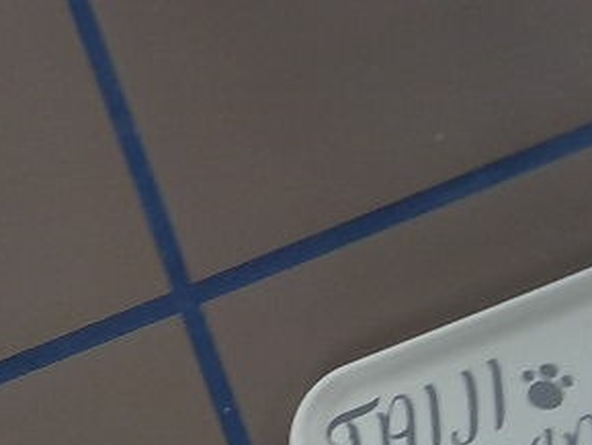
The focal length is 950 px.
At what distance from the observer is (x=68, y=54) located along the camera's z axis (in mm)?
446

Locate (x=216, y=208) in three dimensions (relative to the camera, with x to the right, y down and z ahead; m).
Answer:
(-0.036, -0.006, 0.426)

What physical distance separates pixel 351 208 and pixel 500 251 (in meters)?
0.07

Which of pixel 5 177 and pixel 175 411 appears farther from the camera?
pixel 5 177

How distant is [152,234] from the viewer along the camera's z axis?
0.42 meters

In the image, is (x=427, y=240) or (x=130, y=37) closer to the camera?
(x=427, y=240)

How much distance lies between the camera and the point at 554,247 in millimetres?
417

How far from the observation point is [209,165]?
431 millimetres

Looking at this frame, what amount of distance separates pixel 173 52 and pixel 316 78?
0.219 feet

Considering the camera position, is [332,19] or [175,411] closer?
[175,411]

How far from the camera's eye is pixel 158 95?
440mm

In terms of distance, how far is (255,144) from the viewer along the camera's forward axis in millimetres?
433

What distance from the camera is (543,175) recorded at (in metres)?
0.43

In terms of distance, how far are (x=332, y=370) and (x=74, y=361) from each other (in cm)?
11.3

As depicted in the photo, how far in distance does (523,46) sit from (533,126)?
0.122 ft

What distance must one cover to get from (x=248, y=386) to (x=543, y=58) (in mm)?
195

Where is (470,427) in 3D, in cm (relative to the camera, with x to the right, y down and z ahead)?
(7.4, 8.6, 39.9)

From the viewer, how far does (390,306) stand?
0.41 meters

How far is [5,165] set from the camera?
43.4 centimetres

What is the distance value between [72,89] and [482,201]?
0.628 ft

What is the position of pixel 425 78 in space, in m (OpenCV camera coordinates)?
(0.057, -0.063, 0.438)
